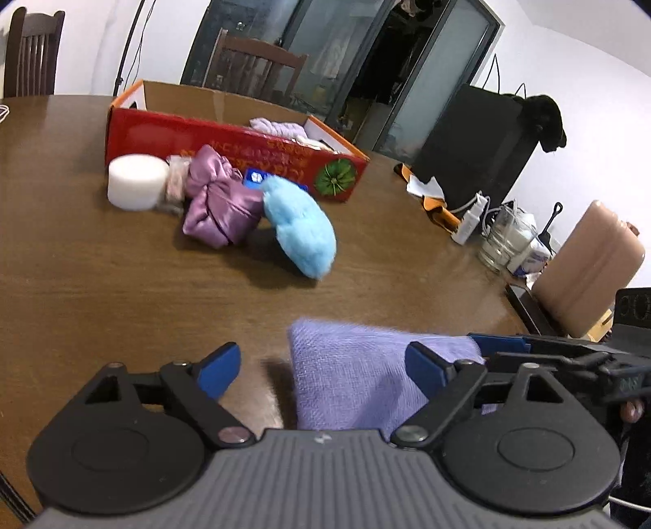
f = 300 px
deeper of the pale cloth at [281, 128] and the point at [210, 420] = the pale cloth at [281, 128]
camera range to the brown counter at [121, 293] = 16.2 centimetres
proximity winner the point at [289, 59] vs the white foam cylinder at [136, 181] = the white foam cylinder at [136, 181]
estimated depth of the point at [173, 60] = 131.2 centimetres
depth of the red cardboard box at [228, 142] = 29.3 centimetres
3D dist the brown counter at [121, 293] to the point at [289, 59] = 125.6 centimetres
nearest to cam (the lilac cloth at [349, 383]|the white spray bottle at [472, 219]) = the lilac cloth
camera-nearest of the point at [381, 419] and the point at [526, 154] = the point at [381, 419]
